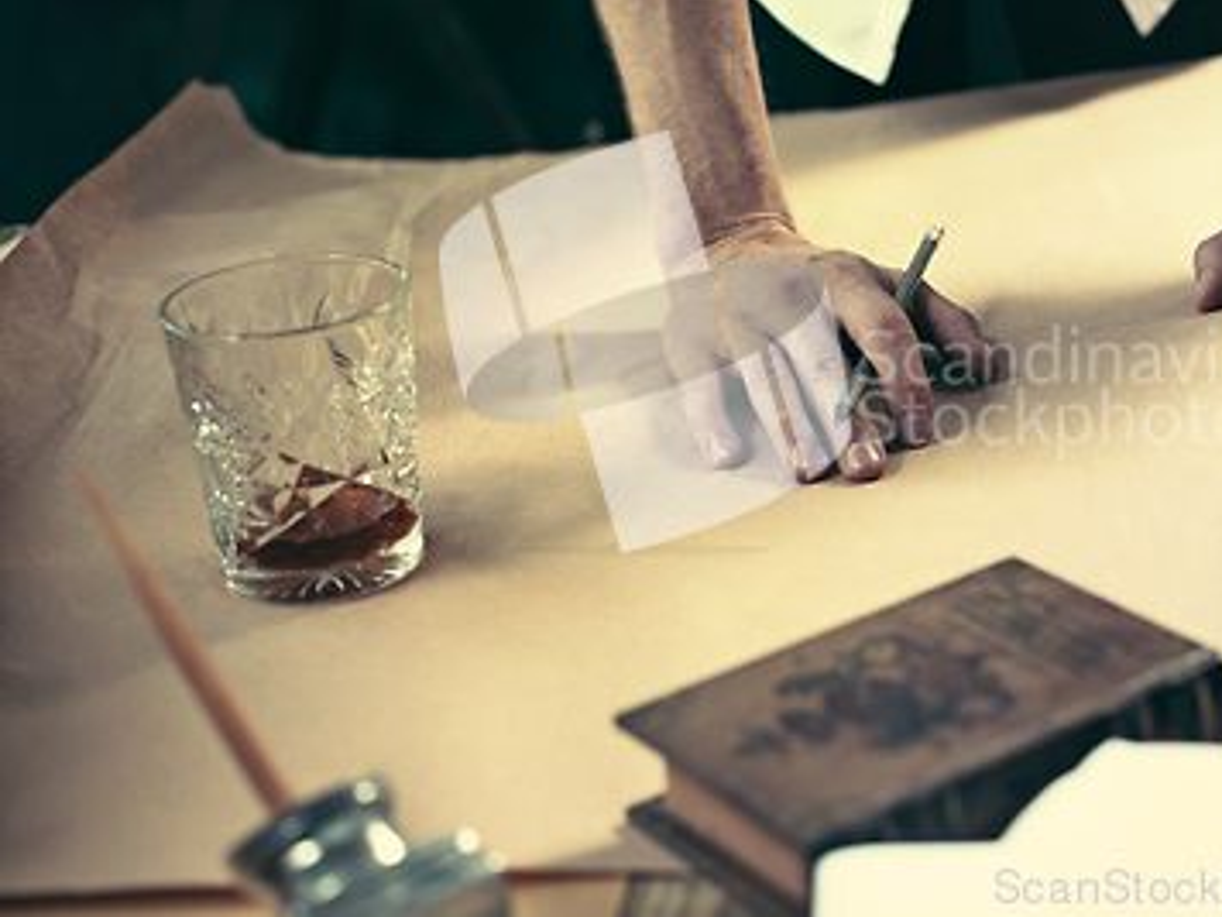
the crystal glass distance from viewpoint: 62.1 cm.
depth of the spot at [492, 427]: 73.6 cm.
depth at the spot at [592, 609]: 62.5 cm.
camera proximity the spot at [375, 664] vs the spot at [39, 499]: The spot at [375, 664].
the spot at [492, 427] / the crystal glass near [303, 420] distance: 12.0 cm.
